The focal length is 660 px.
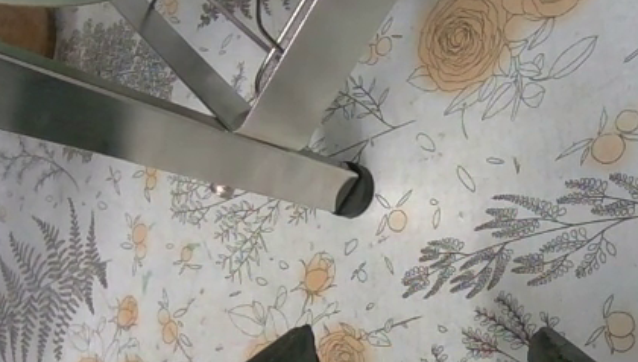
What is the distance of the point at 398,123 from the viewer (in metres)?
0.28

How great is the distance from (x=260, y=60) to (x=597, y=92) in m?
0.17

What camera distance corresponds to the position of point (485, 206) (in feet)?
0.80

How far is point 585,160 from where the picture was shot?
22.0 cm

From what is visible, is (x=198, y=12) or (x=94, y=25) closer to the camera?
(x=198, y=12)

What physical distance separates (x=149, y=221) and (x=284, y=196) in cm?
14.3

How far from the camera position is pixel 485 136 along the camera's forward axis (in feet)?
0.81

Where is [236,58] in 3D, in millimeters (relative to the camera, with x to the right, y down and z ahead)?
(-40, -60, 350)

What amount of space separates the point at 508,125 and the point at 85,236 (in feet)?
0.91

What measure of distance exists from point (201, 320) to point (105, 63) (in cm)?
17.8

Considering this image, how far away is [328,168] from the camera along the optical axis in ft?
0.86

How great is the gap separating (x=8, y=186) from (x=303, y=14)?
34.4 cm

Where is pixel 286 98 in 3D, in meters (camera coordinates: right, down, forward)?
(-0.010, -0.027, 0.227)

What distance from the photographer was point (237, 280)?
12.77 inches

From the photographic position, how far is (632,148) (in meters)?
0.21

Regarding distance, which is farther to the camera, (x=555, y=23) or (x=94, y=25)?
(x=94, y=25)

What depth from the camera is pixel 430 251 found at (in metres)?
0.26

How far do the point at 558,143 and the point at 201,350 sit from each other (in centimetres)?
20.4

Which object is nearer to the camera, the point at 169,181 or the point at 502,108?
the point at 502,108

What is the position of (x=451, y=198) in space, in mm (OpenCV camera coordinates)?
(52, 7, 253)

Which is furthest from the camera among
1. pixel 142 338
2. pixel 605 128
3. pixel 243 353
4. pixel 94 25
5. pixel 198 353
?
pixel 94 25

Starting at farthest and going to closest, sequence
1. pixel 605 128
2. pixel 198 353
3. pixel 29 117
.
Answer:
pixel 198 353
pixel 605 128
pixel 29 117

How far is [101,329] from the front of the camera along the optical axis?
392mm
